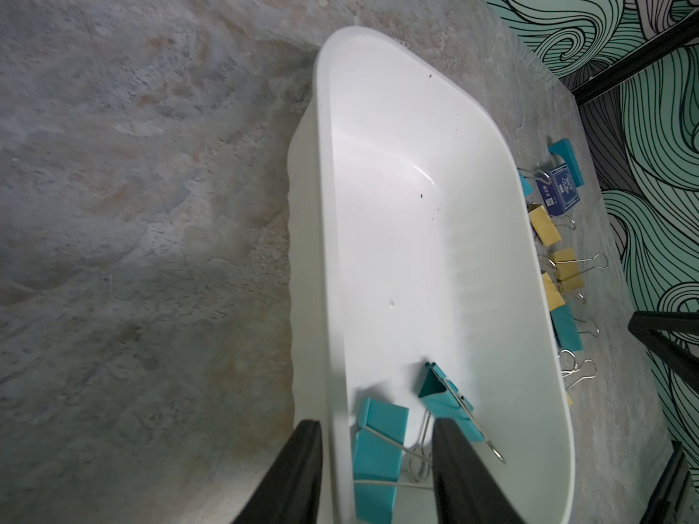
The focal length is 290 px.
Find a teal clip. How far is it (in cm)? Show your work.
Pixel: (561, 148)
Opposite edges: (557, 142), (579, 186)
Apparent size = sqrt((579 - 557)**2 + (186 - 142)**2) = 49 px
Actual size ~ 7.6 cm
Depth = focal length * actual size / apparent size = 290 * 7.6 / 49 = 45.0 cm
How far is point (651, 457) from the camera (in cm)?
45.7
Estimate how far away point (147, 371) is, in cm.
11.4
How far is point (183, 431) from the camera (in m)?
0.12
